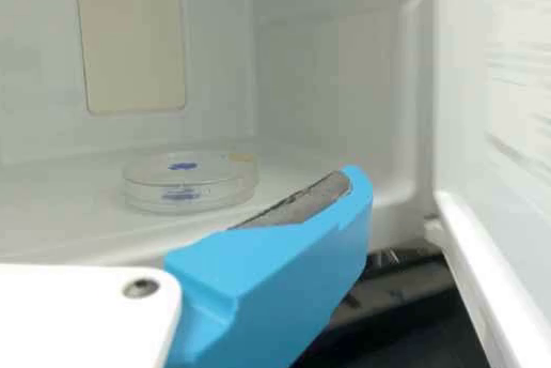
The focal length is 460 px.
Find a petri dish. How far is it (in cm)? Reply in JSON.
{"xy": [189, 184], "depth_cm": 34.9}
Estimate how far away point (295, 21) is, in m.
0.461
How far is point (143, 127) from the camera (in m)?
0.510
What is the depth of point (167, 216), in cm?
29.6
